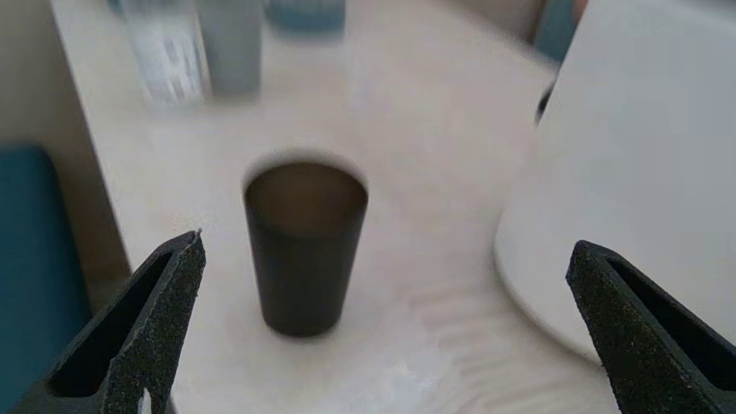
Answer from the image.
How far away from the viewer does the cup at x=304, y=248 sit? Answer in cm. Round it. 29 cm
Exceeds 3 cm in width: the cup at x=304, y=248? yes
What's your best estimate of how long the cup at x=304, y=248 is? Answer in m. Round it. 0.12 m
